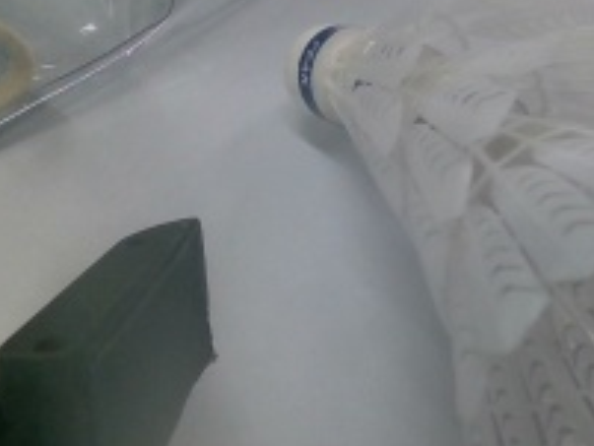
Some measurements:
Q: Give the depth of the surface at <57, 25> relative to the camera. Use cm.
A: About 25.7 cm.
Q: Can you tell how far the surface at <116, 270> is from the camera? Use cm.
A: It's roughly 8.7 cm from the lens.
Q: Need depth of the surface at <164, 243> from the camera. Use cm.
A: Roughly 9.4 cm.
